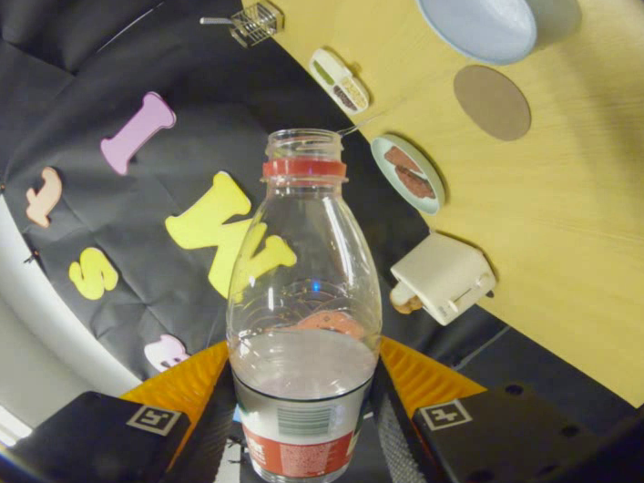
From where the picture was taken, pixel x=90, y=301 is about 94 centimetres away.
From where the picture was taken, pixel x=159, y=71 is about 69 centimetres away.
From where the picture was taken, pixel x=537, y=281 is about 43 centimetres away.
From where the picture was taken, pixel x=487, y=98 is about 26 centimetres away.
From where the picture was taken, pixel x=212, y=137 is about 76 centimetres away.
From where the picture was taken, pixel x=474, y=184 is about 43 centimetres away.
